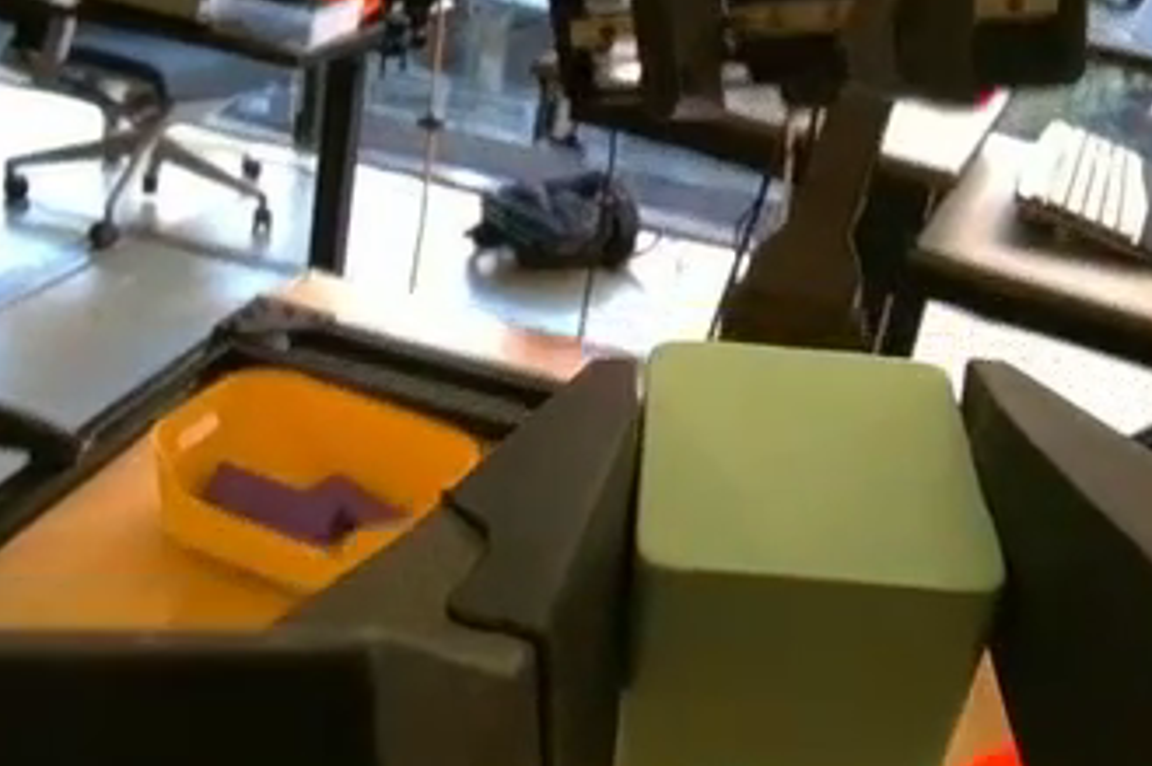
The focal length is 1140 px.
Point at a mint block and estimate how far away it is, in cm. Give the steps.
Location: (807, 578)
Endpoints: (635, 571), (995, 596)
Size in pixels = sqrt((995 - 635)**2 + (596 - 571)**2) = 361 px
Real size ~ 2.8 cm
Distance from the camera = focal length * real size / size in pixels = 1140 * 2.8 / 361 = 8.8 cm
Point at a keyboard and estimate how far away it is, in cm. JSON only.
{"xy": [1094, 201], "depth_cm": 127.6}
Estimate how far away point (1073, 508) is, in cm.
7.7
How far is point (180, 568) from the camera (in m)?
0.578
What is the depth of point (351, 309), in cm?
86.9
